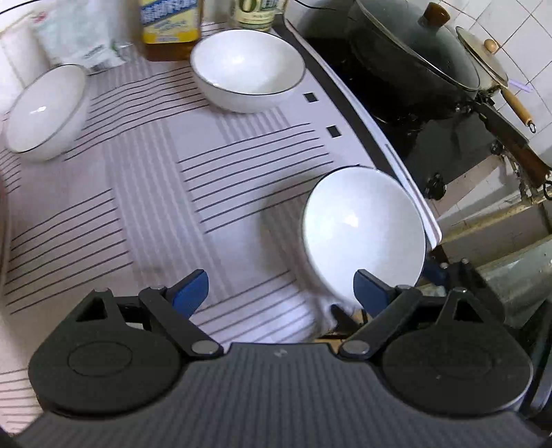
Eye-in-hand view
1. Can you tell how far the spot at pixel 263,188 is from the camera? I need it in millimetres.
240 millimetres
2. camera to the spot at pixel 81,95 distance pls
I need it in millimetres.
168 millimetres
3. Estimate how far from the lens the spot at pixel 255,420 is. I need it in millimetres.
38 millimetres
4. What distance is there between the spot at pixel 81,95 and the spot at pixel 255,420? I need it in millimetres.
270 millimetres
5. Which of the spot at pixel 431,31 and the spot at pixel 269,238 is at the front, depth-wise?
the spot at pixel 269,238
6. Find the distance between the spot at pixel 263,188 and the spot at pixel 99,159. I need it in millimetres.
172 millimetres
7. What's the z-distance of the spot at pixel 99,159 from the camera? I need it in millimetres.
210 millimetres
